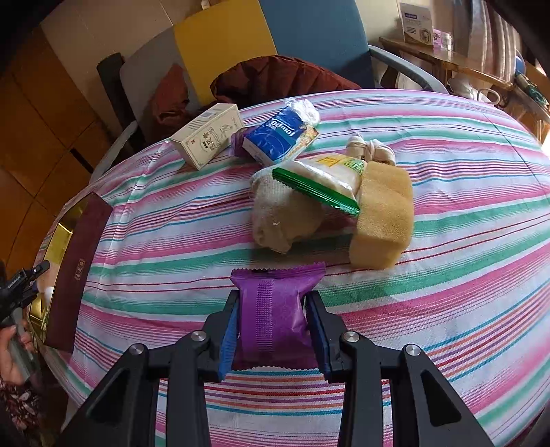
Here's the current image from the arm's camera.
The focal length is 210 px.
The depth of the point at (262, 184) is 170 mm.
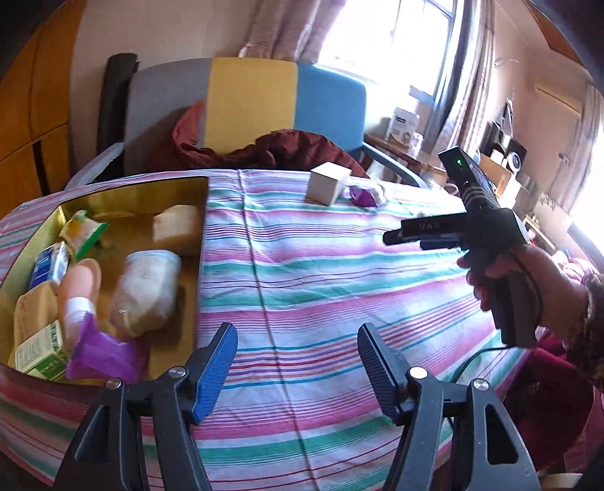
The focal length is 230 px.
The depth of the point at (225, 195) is 358 mm.
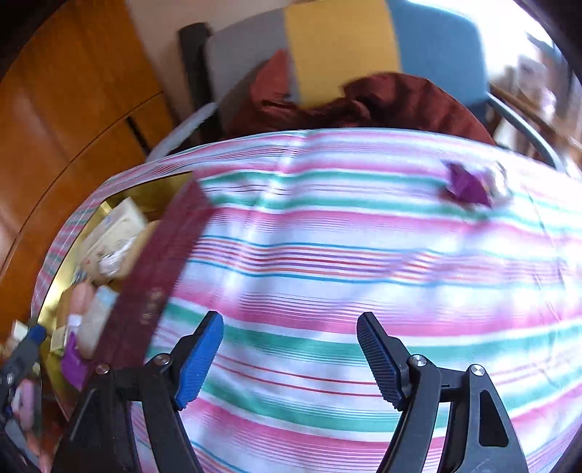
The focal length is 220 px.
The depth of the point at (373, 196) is 203 mm.
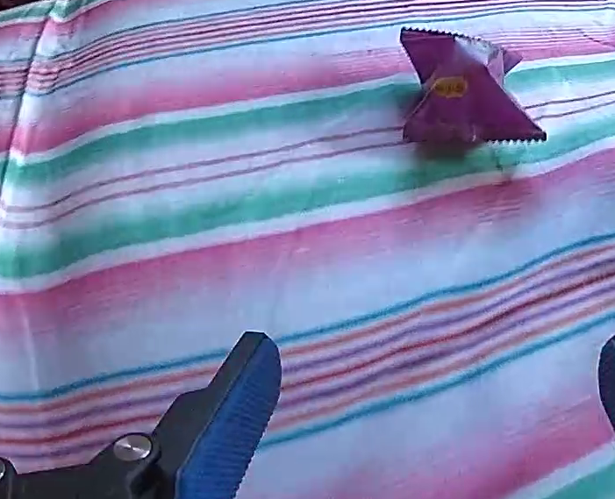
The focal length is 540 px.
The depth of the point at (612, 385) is 96 mm.
